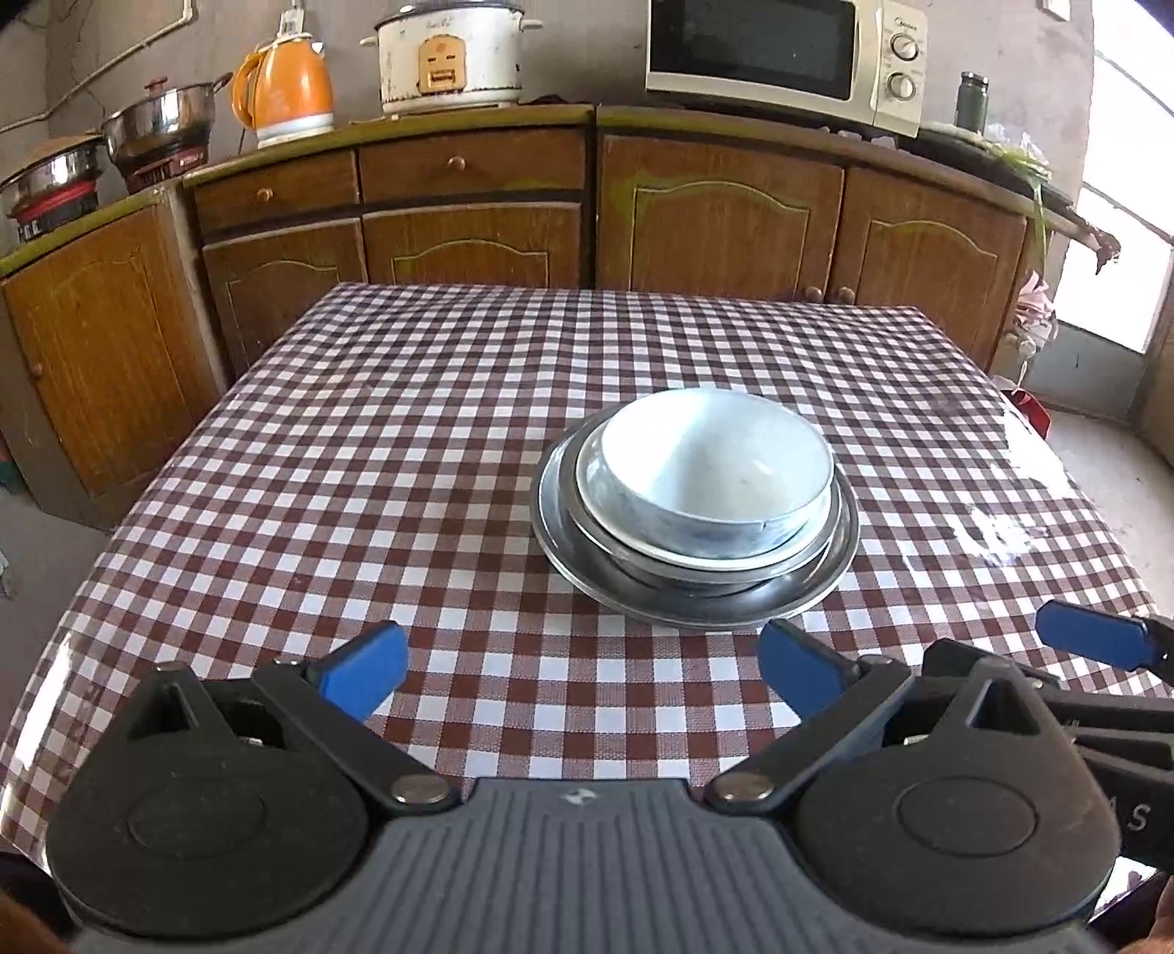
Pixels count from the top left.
The white bowl near 764,461 is the goal; which way does the microwave near 768,51 move relative to the camera: farther or closer?
(a) closer (b) farther
(a) closer
Looking at the gripper camera image, is the white bowl near 764,461 narrower than 7 centimeters?
(a) No (b) Yes
(a) No
Would a person carrying the microwave near 768,51 over to the orange kettle have to move it toward the right or the left side of the photo?
(a) left (b) right
(a) left
